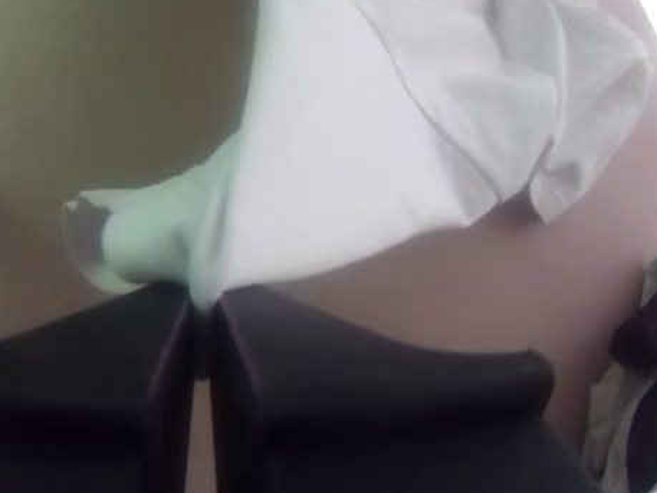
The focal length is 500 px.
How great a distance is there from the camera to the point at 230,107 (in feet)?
1.093

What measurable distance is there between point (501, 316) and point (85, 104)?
14.03 inches

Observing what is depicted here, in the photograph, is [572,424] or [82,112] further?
[572,424]

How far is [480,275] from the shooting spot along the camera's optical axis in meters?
0.376

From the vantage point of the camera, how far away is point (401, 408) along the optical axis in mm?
43

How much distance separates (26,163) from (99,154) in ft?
0.183

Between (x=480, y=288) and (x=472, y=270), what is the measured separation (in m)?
0.016

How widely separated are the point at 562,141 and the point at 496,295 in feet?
0.426

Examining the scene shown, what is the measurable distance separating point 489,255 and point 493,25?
0.186 metres

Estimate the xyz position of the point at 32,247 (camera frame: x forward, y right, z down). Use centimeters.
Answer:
(29.7, -20.1, 0.7)

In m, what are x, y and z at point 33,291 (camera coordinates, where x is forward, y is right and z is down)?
(0.297, -0.198, 0.038)

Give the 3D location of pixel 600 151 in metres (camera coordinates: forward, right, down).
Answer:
(0.370, 0.236, -0.066)

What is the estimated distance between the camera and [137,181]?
316mm

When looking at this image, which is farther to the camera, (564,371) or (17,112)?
(564,371)

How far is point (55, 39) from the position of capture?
0.990 feet

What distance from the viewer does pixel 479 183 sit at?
1.056 ft

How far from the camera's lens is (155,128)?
0.320 meters

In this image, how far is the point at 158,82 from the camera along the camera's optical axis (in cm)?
32.1

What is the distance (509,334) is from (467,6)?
26.5 centimetres

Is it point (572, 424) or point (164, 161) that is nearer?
point (164, 161)

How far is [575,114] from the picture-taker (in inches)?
14.34
